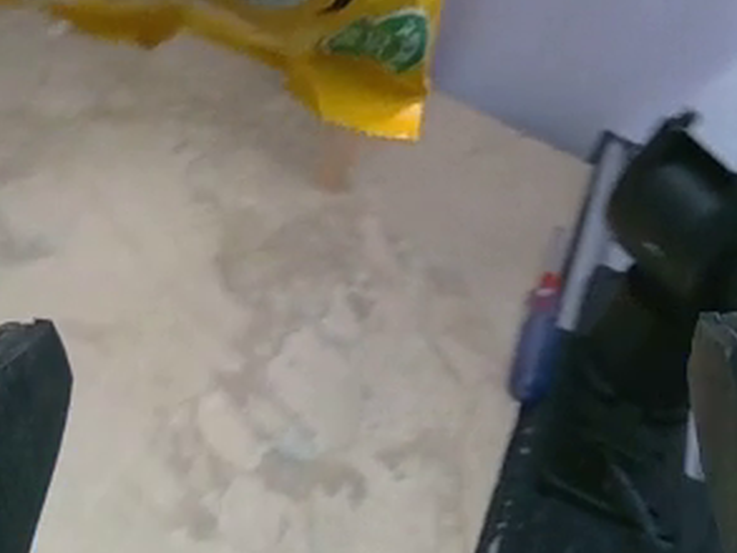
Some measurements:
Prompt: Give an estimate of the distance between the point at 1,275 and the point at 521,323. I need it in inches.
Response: 11 in

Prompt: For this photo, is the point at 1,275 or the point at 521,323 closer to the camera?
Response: the point at 1,275

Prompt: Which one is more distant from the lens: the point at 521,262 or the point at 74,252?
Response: the point at 521,262

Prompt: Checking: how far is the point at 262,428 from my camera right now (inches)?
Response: 19 in

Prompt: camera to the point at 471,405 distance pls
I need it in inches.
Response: 21 in

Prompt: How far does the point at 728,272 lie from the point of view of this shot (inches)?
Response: 19 in

